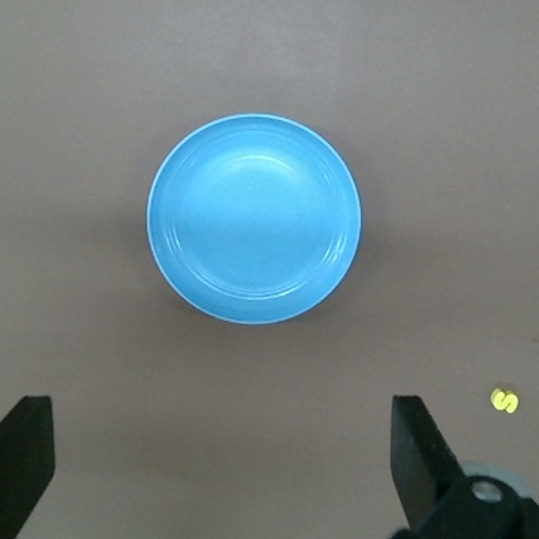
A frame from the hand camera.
Estimate how far the blue plate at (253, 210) sits to the left or right of the gripper tips. [m] Number only. Count right as positive.
Answer:
+0.003
With 0.5 metres more along my pointing direction, would I still be short of the blue plate? True or false?
Answer:
False.
Need the vertical delta between the gripper's pointing axis and the blue plate in tool coordinates. [m] Number only. Use signs: + is up.
Answer:
+0.010
